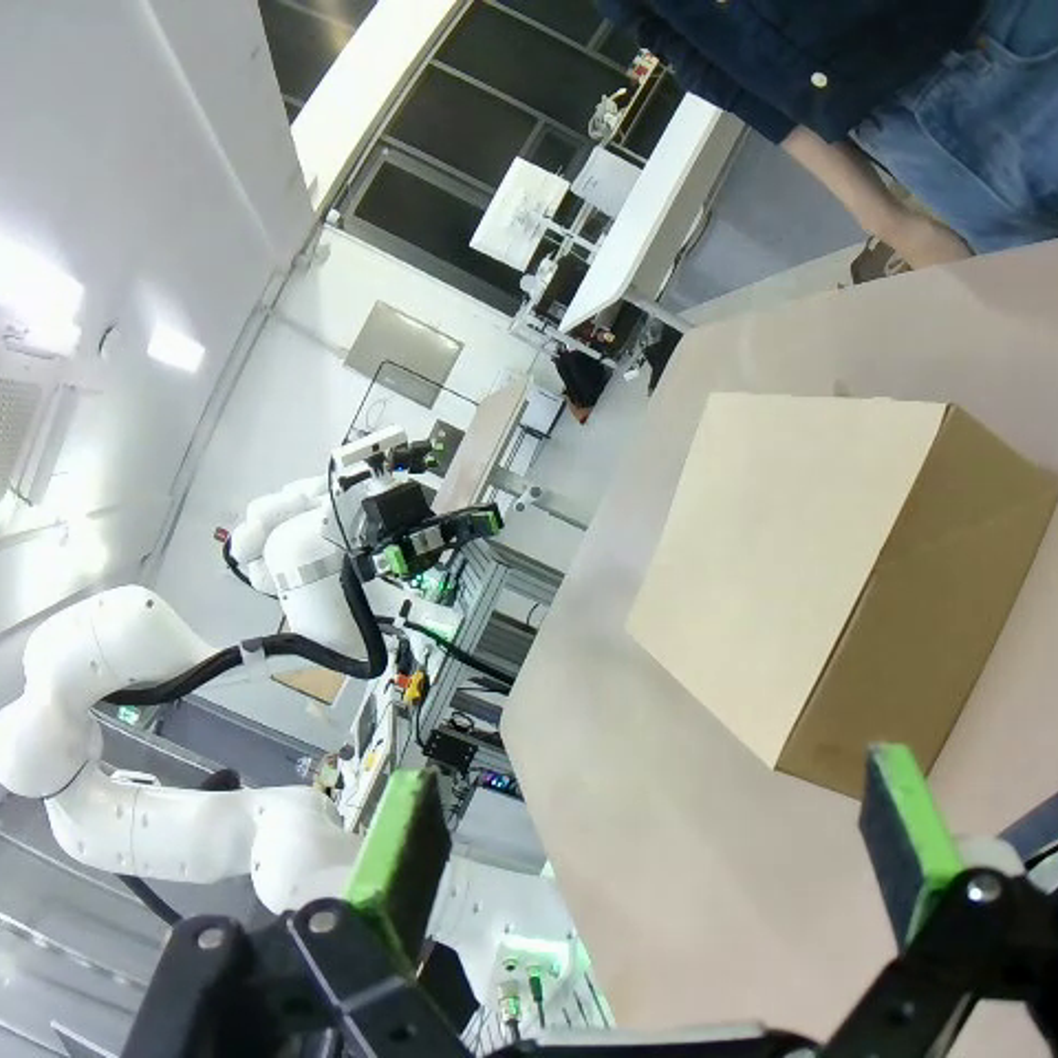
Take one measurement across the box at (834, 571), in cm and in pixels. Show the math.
True span ≈ 18.7 cm
Edge pixels: (760, 758), (902, 401)
Span in pixels = √((902 - 760)² + (758 - 401)²) = 384 px
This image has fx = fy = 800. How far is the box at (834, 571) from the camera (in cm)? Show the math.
Depth = focal length × true span / span in pixels = 800 × 18.7 / 384 = 39.0 cm
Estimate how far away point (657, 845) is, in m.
0.565
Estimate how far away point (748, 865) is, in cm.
46.0
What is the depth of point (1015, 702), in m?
0.333
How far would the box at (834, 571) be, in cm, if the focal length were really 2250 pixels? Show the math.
Depth = focal length × true span / span in pixels = 2250 × 18.7 / 384 = 109.6 cm
